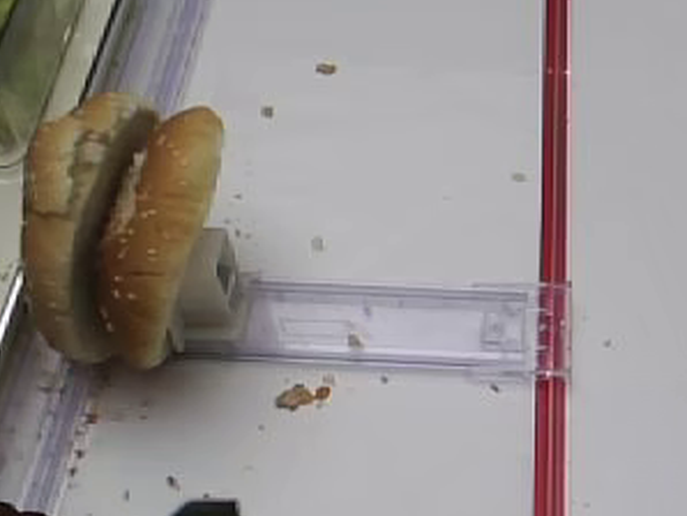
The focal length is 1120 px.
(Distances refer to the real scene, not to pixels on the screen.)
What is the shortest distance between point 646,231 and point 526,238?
4.7cm

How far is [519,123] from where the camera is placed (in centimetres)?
46.4

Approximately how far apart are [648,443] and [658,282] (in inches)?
2.68

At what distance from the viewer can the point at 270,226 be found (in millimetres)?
439

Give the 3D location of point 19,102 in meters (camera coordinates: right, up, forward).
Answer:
(-0.123, 0.060, 0.458)

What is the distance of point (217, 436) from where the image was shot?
385mm

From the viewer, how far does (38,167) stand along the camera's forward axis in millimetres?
349

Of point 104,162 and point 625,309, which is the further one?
point 625,309

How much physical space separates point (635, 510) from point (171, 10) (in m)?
0.306

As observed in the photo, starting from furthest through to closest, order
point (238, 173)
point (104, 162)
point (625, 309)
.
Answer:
point (238, 173)
point (625, 309)
point (104, 162)

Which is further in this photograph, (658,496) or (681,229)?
(681,229)

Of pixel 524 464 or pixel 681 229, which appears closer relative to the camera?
pixel 524 464

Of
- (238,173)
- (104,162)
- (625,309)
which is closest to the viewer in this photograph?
(104,162)

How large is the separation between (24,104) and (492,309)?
202 mm

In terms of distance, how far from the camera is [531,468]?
1.208ft

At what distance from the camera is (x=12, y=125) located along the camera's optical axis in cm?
45.5

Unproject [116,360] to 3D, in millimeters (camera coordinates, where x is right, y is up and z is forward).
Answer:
(-78, -36, 403)

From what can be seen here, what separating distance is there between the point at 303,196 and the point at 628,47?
0.162 m

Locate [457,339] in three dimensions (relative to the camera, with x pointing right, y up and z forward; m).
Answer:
(0.041, -0.029, 0.400)

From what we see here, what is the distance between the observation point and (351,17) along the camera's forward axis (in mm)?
512

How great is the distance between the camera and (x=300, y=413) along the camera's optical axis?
1.274 ft

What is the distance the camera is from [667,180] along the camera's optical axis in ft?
1.438

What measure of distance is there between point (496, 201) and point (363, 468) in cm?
12.5
